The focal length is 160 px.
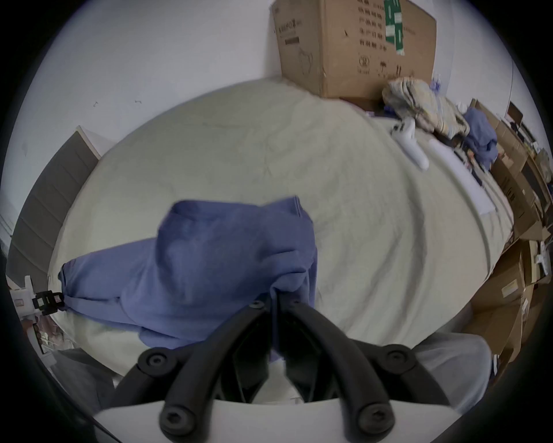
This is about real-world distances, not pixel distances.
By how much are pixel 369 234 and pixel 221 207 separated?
18.1 centimetres

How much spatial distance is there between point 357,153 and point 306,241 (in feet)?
0.609

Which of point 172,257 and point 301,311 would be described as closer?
point 301,311

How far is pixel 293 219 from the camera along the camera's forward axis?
0.182m

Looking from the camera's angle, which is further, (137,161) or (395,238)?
(137,161)

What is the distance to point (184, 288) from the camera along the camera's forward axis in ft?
0.520

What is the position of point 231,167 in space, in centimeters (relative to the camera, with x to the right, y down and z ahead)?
(-7.5, -9.0, 25.6)

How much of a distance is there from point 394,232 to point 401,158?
0.545ft

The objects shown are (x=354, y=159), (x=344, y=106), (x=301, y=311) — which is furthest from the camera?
(x=344, y=106)

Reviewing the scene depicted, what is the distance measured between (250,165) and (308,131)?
0.145 meters

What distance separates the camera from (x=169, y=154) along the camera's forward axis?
1.085 feet

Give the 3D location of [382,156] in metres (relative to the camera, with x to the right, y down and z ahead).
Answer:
(0.184, -0.115, 0.233)

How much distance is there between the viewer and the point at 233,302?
14.7 centimetres

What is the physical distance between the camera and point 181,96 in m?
0.699

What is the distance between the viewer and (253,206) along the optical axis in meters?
0.199

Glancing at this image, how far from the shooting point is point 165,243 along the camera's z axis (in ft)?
0.611

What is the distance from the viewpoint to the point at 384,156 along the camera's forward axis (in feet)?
0.762

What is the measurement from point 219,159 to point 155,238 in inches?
6.83

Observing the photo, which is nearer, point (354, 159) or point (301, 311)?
point (301, 311)

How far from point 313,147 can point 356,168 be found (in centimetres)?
8.2

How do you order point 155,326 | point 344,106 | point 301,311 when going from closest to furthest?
point 301,311
point 155,326
point 344,106

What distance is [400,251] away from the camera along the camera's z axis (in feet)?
0.489

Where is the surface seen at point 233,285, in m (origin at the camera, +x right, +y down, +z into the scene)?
(-0.043, 0.065, 0.155)
